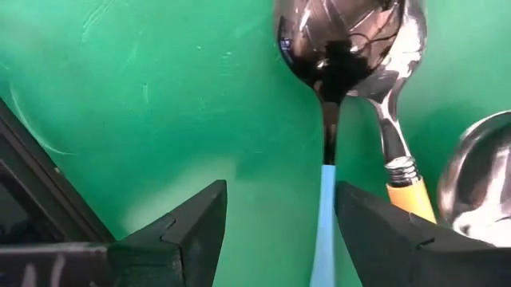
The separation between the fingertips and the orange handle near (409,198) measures 1.9 inches.
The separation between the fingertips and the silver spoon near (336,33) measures 2.5 inches.
